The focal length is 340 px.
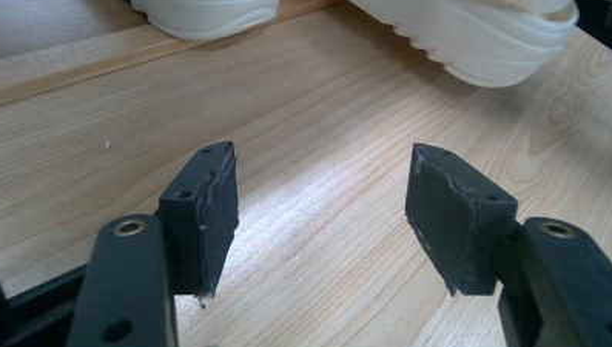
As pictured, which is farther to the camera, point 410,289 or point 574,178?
point 574,178

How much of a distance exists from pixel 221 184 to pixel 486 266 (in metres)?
0.07

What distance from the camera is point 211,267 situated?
0.08 meters

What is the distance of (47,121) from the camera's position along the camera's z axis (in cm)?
16.2

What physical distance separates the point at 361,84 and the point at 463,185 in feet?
0.57

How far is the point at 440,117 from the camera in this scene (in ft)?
0.82

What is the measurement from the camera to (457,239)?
8.5 centimetres

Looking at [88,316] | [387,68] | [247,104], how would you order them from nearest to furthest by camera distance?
[88,316] → [247,104] → [387,68]

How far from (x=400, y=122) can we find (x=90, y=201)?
19.0 centimetres

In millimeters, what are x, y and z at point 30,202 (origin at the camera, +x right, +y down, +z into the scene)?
(-118, 13, 140)

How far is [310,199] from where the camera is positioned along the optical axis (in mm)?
180

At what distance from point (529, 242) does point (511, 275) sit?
1.0 cm

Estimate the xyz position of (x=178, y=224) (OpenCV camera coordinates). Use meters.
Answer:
(-0.029, 0.011, 0.075)

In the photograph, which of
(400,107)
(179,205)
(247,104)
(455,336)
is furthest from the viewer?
(400,107)

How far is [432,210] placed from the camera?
9.7 cm

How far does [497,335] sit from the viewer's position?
16.8 centimetres

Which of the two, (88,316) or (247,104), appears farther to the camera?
(247,104)

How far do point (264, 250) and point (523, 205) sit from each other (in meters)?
0.18

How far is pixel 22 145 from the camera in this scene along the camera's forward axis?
0.500 ft

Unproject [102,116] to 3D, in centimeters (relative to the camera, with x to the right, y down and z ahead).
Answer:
(-10.6, -3.0, 17.2)

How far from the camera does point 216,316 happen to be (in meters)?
0.14

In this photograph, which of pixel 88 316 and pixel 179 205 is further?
pixel 179 205

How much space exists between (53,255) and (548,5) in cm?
28.5
